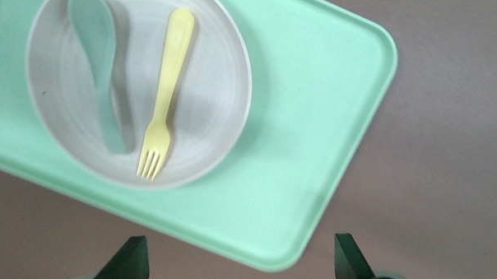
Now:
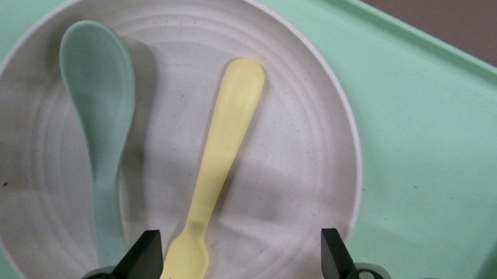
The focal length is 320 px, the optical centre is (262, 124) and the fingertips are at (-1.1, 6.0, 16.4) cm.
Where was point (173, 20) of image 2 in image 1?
out of view
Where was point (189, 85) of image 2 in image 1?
[149, 27]
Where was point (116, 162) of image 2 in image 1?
[107, 76]
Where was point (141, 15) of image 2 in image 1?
out of view
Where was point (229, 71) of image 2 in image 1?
[172, 17]
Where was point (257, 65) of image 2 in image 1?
[190, 12]
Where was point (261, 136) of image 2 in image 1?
[197, 58]
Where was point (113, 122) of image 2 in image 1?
[104, 53]
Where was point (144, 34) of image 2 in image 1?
out of view
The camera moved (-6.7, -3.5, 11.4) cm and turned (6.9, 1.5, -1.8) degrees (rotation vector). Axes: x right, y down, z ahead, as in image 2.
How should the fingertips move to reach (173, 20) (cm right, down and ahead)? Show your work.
In image 1: out of view, so can't triangulate
Depth by eye ≈ 17.1 cm
Right of the camera = (x - centre x) × depth / focal length = (173 - 262) × 17.1 / 320 = -4.8 cm
Down from the camera = (y - centre y) × depth / focal length = (20 - 124) × 17.1 / 320 = -5.6 cm
From the fingertips = (right, down, depth) - fingertips = (-4.8, -5.6, 17.1) - (-1.1, 6.0, 16.4) = (-3.7, -11.6, 0.7) cm
Between the fingers? no
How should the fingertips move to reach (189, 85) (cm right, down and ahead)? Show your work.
In image 1: (149, 27)
Lens distortion: small
Without the rotation = (149, 27) rotated by (-6.9, -1.5, 1.8) degrees = (145, 64)
Disparity in x = 145 - 189 = -44 px
Pixels from centre = 145 - 262 = -117 px
Depth = (focal length × move right - pixels from centre × move ahead) / disparity = (320 × (-6.7) - (-117) × 11.4) / (-44) = (-2144 - (-1333.8)) / (-44) = -810.2 / (-44) = 18.4 cm
Right of the camera = (x - centre x) × depth / focal length = (189 - 262) × 18.4 / 320 = -4.2 cm
Down from the camera = (y - centre y) × depth / focal length = (85 - 124) × 18.4 / 320 = -2.2 cm
From the fingertips = (right, down, depth) - fingertips = (-4.2, -2.2, 18.4) - (-1.1, 6.0, 16.4) = (-3.1, -8.2, 2.0) cm
Between the fingers? no
